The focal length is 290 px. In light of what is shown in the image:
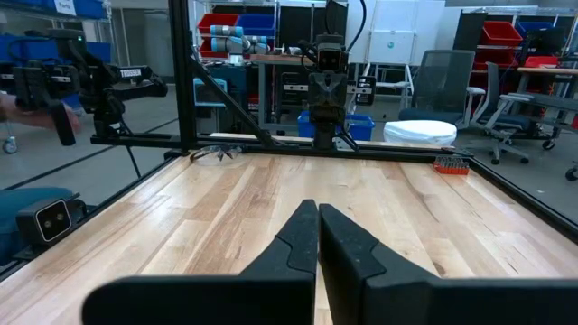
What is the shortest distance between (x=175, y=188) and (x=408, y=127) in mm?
1600

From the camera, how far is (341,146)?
0.760 metres

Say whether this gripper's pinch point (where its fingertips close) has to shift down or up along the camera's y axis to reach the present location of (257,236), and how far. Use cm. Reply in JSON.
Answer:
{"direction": "down", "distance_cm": 8.4}

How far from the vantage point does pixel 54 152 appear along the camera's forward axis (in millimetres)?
2930

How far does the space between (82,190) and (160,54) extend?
3.600 m

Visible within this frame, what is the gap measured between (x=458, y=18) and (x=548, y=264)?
5.150 m

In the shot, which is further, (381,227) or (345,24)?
(345,24)

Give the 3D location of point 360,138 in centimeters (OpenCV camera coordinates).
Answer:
(51.0, -18.6, 212.2)

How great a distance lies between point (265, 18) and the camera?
416.9cm

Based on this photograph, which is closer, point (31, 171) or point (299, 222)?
point (299, 222)

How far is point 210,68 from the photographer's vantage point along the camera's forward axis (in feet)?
8.047

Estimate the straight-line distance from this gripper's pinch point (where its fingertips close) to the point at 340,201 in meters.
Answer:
0.430

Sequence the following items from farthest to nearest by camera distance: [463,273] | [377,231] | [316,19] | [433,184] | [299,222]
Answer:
[316,19]
[433,184]
[377,231]
[463,273]
[299,222]

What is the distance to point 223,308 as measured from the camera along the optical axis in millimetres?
36

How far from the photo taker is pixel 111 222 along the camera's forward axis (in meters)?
0.437

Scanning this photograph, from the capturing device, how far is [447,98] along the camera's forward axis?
2779 millimetres

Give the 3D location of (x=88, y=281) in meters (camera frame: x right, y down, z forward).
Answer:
(-0.226, 0.131, 0.323)

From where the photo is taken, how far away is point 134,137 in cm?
80.8

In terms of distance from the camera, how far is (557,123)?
310.2cm

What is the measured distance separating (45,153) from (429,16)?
17.307 ft

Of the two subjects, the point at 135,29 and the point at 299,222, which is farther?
the point at 135,29

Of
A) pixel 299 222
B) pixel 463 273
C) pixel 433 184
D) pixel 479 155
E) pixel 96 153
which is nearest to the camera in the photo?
pixel 299 222

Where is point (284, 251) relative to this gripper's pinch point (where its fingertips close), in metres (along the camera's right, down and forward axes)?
(-0.012, 0.002, -0.041)

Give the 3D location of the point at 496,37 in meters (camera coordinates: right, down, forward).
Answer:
(2.786, -1.717, 3.924)

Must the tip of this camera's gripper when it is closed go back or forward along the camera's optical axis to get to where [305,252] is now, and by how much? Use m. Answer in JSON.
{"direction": "back", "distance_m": 0.042}

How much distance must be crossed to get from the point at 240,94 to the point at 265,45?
3.745 ft

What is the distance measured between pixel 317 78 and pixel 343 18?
4.274 m
